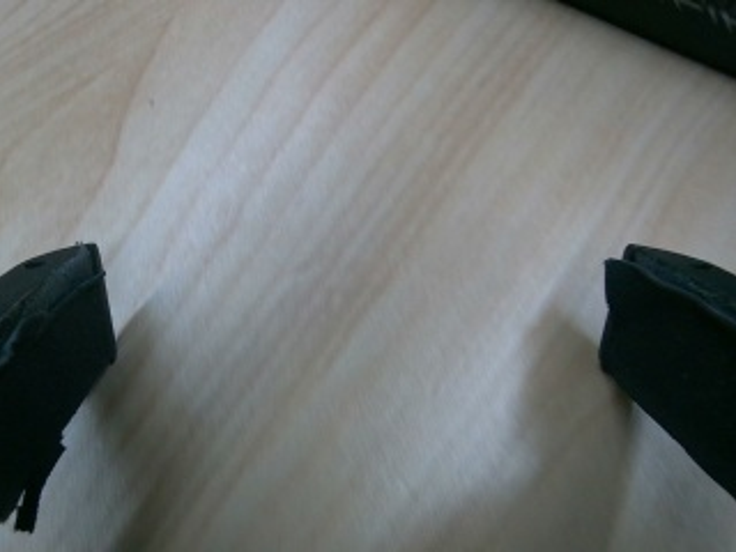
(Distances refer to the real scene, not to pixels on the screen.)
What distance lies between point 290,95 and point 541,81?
61 millimetres

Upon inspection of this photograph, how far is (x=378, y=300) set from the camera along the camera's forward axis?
100 millimetres

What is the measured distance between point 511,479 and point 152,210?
8.7cm

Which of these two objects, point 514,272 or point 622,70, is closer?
point 514,272

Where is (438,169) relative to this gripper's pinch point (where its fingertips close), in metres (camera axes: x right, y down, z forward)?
(0.016, -0.026, 0.001)

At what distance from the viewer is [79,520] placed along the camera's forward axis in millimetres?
79

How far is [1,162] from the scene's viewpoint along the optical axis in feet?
0.339

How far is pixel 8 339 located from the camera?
0.186ft

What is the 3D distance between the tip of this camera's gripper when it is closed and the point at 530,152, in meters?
0.048

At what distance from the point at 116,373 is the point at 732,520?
0.112 meters

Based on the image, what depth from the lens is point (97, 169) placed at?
10.5cm

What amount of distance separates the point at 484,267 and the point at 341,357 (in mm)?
35

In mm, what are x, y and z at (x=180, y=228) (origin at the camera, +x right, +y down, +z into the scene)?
(-39, -10, 102)

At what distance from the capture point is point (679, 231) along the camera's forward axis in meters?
0.112

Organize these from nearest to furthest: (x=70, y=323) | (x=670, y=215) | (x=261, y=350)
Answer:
(x=70, y=323), (x=261, y=350), (x=670, y=215)

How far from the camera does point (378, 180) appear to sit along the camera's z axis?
0.362 ft

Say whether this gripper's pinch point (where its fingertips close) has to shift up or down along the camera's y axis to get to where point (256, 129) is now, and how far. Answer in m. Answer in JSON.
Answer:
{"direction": "up", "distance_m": 0.036}

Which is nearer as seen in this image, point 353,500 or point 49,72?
point 353,500

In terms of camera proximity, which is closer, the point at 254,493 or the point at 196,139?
the point at 254,493

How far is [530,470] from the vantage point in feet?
0.297

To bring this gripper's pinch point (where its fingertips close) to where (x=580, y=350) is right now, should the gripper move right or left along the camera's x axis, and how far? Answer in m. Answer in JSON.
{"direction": "right", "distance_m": 0.041}

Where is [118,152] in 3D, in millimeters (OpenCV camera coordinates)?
(-56, -28, 107)

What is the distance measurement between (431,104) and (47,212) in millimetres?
89

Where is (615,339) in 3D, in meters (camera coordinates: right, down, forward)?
(0.040, 0.010, 0.085)

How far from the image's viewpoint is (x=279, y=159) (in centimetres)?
11.0

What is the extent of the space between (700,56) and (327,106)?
0.090 meters

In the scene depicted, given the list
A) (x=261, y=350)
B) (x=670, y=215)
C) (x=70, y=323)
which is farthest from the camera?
(x=670, y=215)
